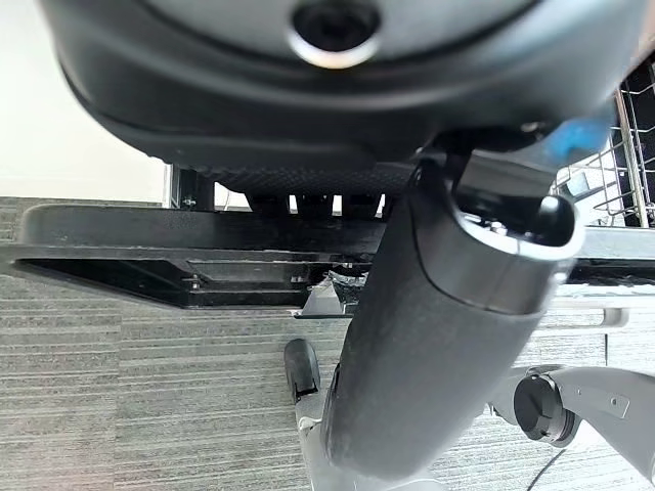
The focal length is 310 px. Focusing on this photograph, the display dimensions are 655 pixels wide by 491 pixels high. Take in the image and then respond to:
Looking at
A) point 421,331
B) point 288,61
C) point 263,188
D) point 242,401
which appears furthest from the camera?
point 242,401

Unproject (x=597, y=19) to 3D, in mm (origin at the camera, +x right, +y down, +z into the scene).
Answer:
(35, -32, 42)

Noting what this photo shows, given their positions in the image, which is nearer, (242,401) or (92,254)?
(92,254)

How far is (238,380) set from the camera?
25.24 inches

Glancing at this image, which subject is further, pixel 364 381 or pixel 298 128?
pixel 364 381

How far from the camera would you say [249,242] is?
0.377 feet

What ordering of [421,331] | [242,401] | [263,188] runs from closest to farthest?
[421,331] < [263,188] < [242,401]

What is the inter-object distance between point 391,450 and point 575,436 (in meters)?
0.419

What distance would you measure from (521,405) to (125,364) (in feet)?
2.301

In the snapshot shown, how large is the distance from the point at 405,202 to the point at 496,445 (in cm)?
87.6

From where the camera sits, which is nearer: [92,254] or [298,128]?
[298,128]

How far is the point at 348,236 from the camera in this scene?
0.116m

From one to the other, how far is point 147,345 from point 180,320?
7.5 cm

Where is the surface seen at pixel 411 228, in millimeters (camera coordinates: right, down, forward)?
(14, -6, 63)

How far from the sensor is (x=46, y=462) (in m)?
0.564

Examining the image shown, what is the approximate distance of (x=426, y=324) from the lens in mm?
64

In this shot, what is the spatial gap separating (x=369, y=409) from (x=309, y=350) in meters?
0.607

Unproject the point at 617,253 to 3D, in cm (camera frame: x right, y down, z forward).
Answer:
(13.4, -0.1, 15.0)

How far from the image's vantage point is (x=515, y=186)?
0.201 feet

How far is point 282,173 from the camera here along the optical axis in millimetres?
86

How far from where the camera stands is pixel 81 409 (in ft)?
1.919

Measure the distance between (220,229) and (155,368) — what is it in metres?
0.643

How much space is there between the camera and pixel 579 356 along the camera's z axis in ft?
2.610
